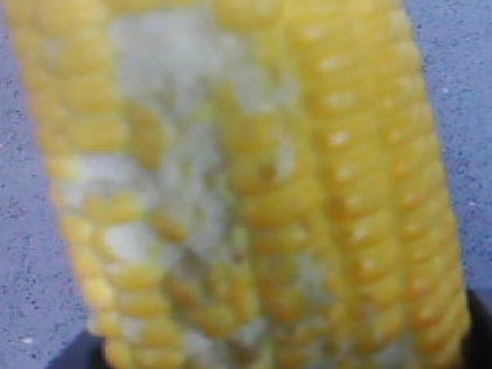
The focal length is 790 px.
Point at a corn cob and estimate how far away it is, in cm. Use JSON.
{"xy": [213, 45], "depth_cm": 8.9}
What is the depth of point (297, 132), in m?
0.09
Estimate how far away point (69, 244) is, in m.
0.10
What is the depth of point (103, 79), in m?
0.09
